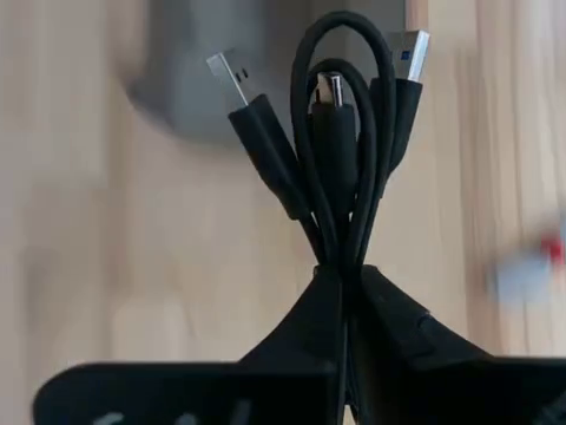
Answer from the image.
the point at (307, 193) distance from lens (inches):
4.5
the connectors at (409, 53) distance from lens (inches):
4.5
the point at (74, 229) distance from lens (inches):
9.7
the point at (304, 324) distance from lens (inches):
2.7
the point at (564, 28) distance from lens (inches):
11.8
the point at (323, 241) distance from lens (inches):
4.4
